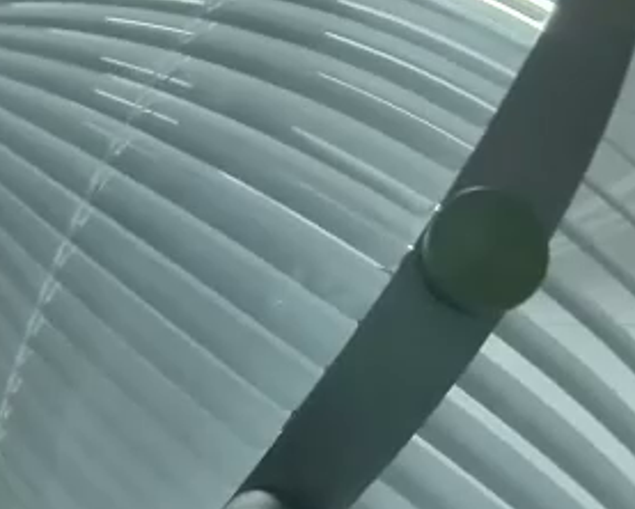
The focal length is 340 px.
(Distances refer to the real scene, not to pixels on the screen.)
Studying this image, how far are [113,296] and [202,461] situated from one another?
104 mm

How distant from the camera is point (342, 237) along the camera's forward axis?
0.517 ft

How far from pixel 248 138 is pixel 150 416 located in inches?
6.04

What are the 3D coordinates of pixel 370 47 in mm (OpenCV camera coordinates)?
(28, -105, 174)

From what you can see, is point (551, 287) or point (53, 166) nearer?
point (551, 287)

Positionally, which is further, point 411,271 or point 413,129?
point 413,129

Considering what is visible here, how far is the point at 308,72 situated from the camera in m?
0.176

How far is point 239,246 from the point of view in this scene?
0.539 ft

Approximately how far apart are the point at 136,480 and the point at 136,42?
274 millimetres

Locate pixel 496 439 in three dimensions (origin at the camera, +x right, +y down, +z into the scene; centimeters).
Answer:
(7.9, 7.2, 12.6)

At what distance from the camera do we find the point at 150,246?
0.565 feet

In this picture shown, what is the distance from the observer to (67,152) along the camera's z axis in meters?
0.195

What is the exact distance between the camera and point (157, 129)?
0.185 metres

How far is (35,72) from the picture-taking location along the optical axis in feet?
0.722

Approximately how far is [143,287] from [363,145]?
130mm

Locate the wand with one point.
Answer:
(539,113)

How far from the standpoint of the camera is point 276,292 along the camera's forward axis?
15.7 cm
